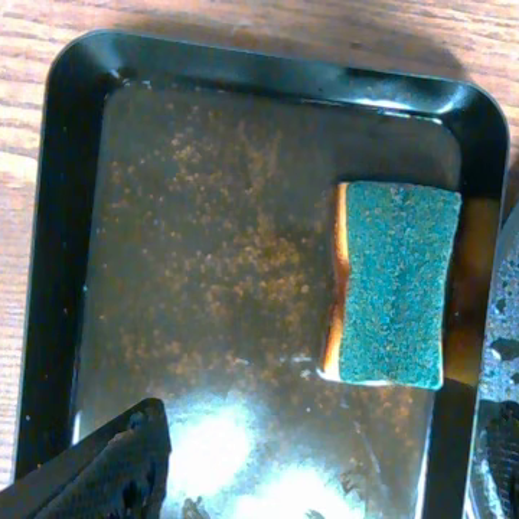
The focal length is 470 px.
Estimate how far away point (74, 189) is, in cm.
20.0
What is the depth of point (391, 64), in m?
0.230
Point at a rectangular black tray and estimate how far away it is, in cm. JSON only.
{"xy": [205, 137], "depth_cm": 22.0}
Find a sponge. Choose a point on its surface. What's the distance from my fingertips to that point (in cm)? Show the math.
Where the fingertips would meet: pixel (325, 426), depth ~ 9.5 cm
Sponge: pixel (394, 216), depth ~ 20.1 cm
Forward = object depth - fingertip depth = 20.1 - 9.5 = 10.6 cm
Right of the fingertips ~ 2.8 cm
Down from the fingertips ~ -5.2 cm
Total distance = sqrt(forward**2 + right**2 + down**2) = sqrt(10.6**2 + 2.8**2 + (-5.2)**2) = 12.1 cm
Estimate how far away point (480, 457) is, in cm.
23.0
